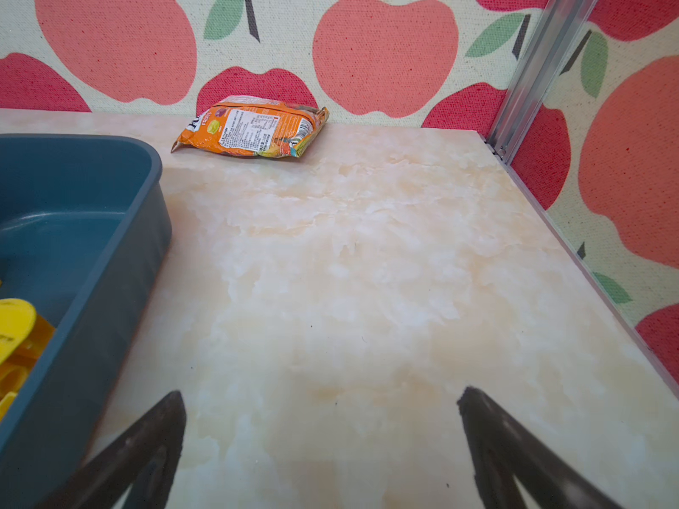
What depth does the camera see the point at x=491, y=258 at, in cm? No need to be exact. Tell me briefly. Measured from the camera, the point at x=491, y=258 is 25 cm away.
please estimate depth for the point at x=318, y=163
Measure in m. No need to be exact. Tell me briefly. In this image, the depth of the point at x=318, y=163 is roughly 0.32 m.
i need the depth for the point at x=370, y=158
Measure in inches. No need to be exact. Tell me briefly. From the viewpoint of this photo, the point at x=370, y=158 is 13 in away.
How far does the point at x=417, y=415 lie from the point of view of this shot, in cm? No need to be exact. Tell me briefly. The estimated depth of the point at x=417, y=415 from the camera is 17 cm.
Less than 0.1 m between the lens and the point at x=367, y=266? No
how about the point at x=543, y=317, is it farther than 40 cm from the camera No
